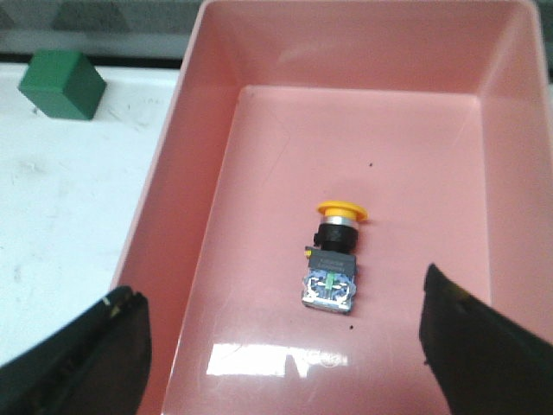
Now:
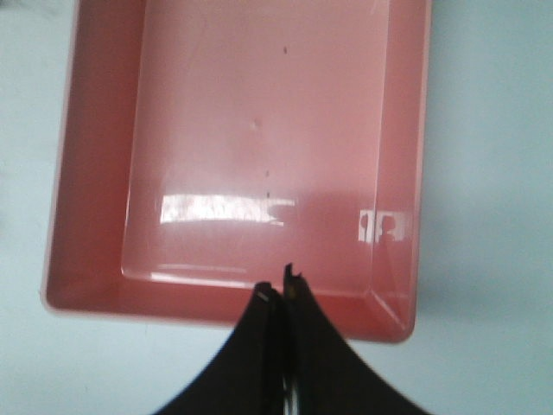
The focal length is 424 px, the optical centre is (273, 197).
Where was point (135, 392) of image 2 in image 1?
out of view
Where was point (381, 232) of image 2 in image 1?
hidden
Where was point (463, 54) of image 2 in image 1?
out of view
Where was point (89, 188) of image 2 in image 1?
hidden
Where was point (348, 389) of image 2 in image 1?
on the gripper
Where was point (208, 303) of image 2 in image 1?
out of view
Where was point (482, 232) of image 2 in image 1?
out of view
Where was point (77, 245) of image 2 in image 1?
hidden
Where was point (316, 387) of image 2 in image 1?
on the gripper
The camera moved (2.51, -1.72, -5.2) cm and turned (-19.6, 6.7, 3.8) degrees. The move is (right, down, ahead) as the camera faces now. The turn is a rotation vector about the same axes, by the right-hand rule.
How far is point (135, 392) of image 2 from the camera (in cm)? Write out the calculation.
Match in image 1: out of view, so can't triangulate
Estimated depth ≈ 37.5 cm
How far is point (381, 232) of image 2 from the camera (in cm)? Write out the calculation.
Match in image 1: hidden, so can't triangulate
Estimated depth ≈ 34.3 cm
